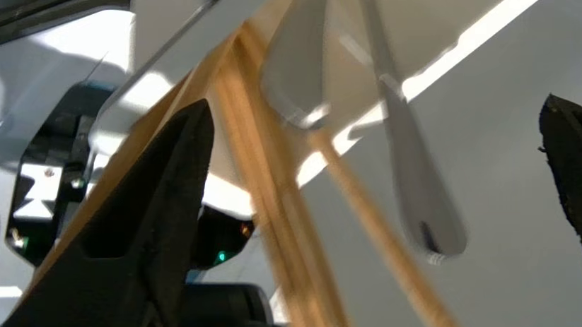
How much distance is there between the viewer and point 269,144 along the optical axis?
18.7 centimetres

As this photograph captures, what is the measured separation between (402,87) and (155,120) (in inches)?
3.43

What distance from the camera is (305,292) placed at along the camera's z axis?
0.545 feet

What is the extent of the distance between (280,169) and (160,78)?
6.0 centimetres

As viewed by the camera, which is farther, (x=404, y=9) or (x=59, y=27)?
(x=59, y=27)

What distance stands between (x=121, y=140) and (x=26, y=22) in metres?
0.408

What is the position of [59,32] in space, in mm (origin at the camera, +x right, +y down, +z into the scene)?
(-225, -129, 467)

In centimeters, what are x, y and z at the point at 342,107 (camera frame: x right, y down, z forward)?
(2.1, -2.2, 17.9)

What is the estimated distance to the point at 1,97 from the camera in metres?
0.502

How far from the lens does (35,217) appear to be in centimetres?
66.9

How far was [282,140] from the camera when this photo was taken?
18.7cm

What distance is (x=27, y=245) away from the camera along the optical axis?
668 mm

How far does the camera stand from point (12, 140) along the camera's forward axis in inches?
21.12

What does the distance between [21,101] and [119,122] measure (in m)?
0.423

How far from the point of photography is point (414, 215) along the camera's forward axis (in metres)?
0.150

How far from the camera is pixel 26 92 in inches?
19.73

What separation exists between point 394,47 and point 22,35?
1.407 feet

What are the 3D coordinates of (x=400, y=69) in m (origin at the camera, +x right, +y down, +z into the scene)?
(0.041, -0.035, 0.167)

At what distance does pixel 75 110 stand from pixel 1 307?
35.2cm
